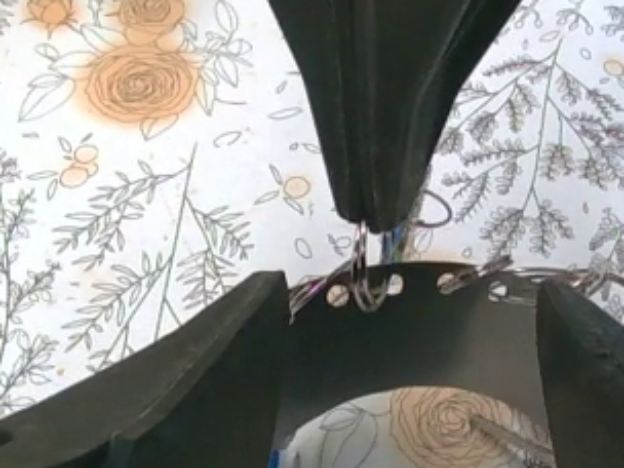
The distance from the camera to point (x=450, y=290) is one hundred sixty-three millimetres.
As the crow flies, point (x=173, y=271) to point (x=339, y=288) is one hundred twenty-one millimetres.
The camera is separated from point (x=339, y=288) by one hundred sixty-one millimetres.
